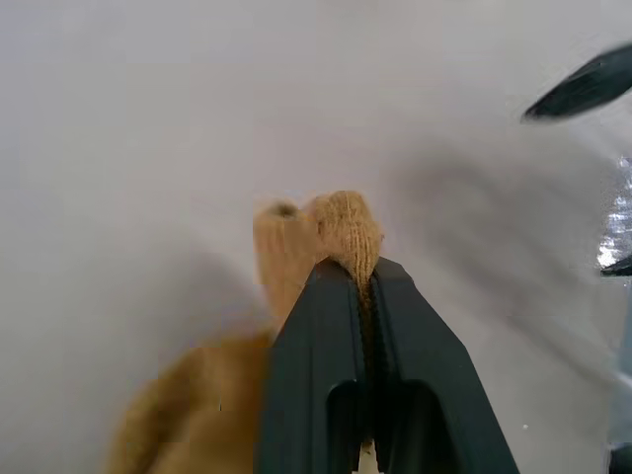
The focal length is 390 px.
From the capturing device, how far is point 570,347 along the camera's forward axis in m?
0.196

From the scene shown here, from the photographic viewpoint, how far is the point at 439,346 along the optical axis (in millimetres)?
63

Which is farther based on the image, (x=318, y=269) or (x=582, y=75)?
(x=582, y=75)

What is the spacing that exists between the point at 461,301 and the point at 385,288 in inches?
5.25

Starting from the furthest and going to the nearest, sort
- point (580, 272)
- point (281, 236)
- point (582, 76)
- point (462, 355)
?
point (580, 272) → point (582, 76) → point (281, 236) → point (462, 355)

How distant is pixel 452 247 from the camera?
0.201m

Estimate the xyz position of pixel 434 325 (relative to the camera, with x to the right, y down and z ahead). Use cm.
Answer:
(2.0, 1.5, 6.7)

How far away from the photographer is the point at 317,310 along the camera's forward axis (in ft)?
0.220

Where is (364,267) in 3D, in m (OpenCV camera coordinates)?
(0.010, 0.006, 0.080)

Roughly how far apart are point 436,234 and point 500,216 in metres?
0.046

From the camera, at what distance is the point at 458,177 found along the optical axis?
0.222 meters

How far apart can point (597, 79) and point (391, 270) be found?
15.5 cm

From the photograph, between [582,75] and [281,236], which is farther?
[582,75]

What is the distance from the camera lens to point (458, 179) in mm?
221

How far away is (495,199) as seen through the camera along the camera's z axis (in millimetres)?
223

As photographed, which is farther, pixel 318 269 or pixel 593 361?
pixel 593 361

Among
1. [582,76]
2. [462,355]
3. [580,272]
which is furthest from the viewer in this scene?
[580,272]

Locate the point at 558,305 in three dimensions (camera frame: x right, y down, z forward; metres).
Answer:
(0.129, 0.035, 0.205)

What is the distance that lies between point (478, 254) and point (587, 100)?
0.085m

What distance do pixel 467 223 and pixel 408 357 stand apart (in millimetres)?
166

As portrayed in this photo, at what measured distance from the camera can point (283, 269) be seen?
105 millimetres

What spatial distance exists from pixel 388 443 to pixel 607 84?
7.15 inches

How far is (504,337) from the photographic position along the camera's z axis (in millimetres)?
189
